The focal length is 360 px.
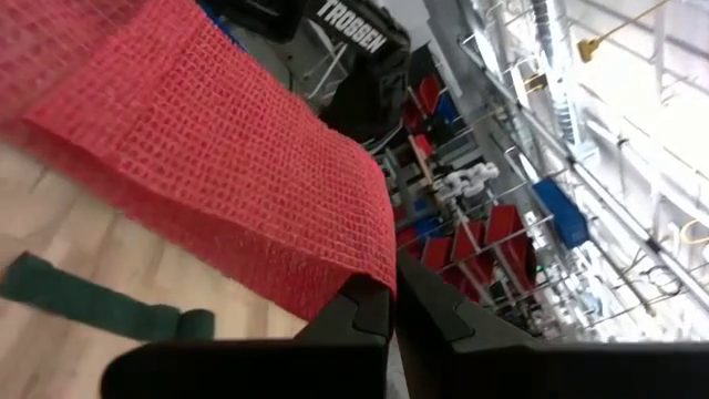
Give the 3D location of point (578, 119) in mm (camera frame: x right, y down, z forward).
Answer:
(2673, -996, 4255)

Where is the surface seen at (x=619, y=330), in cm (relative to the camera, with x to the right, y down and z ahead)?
(293.8, 143.5, 394.0)

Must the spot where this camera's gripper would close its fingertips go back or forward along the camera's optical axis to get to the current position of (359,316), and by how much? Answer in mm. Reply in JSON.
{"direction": "back", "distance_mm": 45}

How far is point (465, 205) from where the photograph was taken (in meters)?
3.471

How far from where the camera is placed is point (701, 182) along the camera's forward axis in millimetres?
3129

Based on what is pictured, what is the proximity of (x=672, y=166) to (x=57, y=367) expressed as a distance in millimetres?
4481

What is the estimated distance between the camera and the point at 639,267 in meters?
3.708

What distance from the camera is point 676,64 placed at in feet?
9.211

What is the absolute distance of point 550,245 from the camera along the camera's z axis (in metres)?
3.091

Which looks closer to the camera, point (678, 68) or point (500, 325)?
point (500, 325)

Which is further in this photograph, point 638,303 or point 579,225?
point 638,303

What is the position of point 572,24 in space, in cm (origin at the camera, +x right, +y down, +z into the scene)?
(226.4, -185.8, 370.8)

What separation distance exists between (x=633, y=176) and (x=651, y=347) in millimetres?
4872

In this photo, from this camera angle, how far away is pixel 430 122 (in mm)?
4469

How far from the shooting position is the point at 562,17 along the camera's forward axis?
3.740 meters

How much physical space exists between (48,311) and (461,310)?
46.8 cm

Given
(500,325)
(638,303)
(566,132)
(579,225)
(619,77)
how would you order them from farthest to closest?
(566,132) → (638,303) → (619,77) → (579,225) → (500,325)

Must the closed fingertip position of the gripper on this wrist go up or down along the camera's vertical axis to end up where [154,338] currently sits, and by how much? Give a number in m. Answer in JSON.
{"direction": "down", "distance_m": 0.155}

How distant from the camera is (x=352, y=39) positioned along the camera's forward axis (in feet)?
1.129

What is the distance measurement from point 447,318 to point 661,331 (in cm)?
494.5

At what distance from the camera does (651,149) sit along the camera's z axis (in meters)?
3.478

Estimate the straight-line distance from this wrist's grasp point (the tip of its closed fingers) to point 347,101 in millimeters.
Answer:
390

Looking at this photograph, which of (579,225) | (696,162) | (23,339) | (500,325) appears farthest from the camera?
(696,162)

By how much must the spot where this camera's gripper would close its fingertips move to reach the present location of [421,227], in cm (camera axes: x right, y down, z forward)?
(62.4, 23.2, 337.8)

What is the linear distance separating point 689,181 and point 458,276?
7.516 ft

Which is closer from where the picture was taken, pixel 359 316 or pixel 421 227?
pixel 359 316

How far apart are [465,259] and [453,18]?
11.028ft
